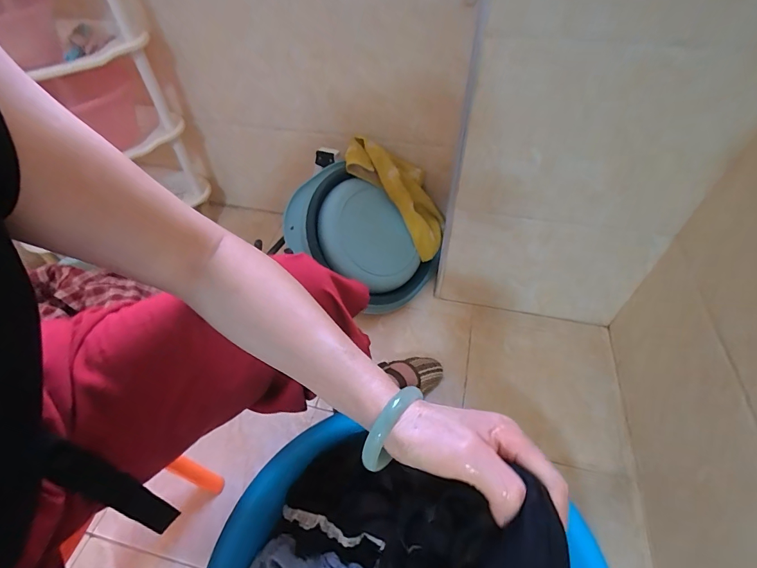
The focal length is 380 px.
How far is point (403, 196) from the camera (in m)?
0.891
